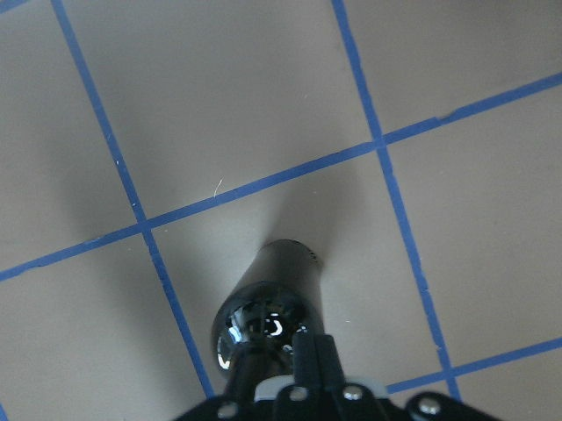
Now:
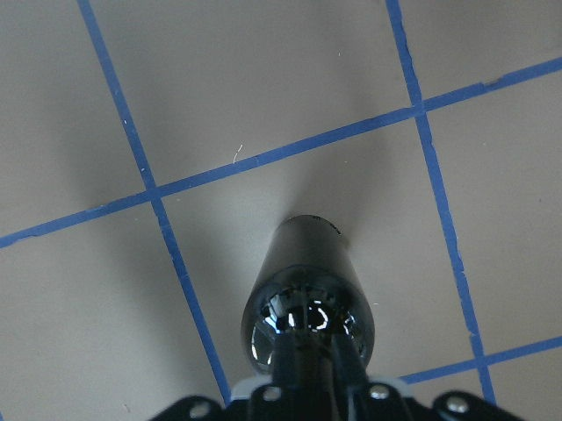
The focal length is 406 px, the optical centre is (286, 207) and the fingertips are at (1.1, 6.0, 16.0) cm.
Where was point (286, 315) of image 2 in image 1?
[247, 326]
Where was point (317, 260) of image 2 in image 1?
[281, 279]
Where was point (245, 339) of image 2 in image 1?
[212, 348]
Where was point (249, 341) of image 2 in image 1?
[215, 350]
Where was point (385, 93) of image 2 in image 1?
[348, 129]
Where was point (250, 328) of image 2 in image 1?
[216, 338]
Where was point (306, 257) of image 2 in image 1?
[273, 276]
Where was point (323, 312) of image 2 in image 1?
[278, 323]
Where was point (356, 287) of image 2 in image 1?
[311, 302]
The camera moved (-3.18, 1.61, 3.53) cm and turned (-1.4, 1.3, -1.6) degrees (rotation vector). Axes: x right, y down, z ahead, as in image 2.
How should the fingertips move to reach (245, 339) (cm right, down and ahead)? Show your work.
Match in image 1: (212, 348)
Lens distortion: small
With the camera's turn undone = (212, 348) rotated by (1.4, -1.3, 1.6) degrees = (199, 335)
Parallax in x = 199 - 245 = -46 px
Pixels from centre = 199 - 286 = -87 px
Depth = (focal length * move right - pixels from centre * move ahead) / parallax = (406 * (-3.18) - (-87) * 3.53) / (-46) = (-1291.08 - (-307.11)) / (-46) = -983.97 / (-46) = 21.4 cm
Right of the camera = (x - centre x) * depth / focal length = (245 - 286) * 21.4 / 406 = -2.2 cm
Down from the camera = (y - centre y) * depth / focal length = (339 - 207) * 21.4 / 406 = 7.0 cm
Offset = (right, down, depth) - fingertips = (-2.2, 7.0, 21.4) - (1.1, 6.0, 16.0) = (-3.3, 1.0, 5.4) cm
Is that point where the fingertips would close? no
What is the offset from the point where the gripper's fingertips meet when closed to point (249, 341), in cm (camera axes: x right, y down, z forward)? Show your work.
Match in image 1: (215, 350)
Lens distortion: small
With the camera's turn undone = (215, 350) rotated by (1.4, -1.3, 1.6) degrees = (202, 337)
Parallax in x = 202 - 249 = -47 px
Pixels from centre = 202 - 286 = -84 px
Depth = (focal length * move right - pixels from centre * move ahead) / parallax = (406 * (-3.18) - (-84) * 3.53) / (-47) = (-1291.08 - (-296.52)) / (-47) = -994.56 / (-47) = 21.2 cm
Right of the camera = (x - centre x) * depth / focal length = (249 - 286) * 21.2 / 406 = -1.9 cm
Down from the camera = (y - centre y) * depth / focal length = (341 - 207) * 21.2 / 406 = 7.0 cm
Offset = (right, down, depth) - fingertips = (-1.9, 7.0, 21.2) - (1.1, 6.0, 16.0) = (-3.0, 1.0, 5.2) cm
Is that point where the fingertips would close? no
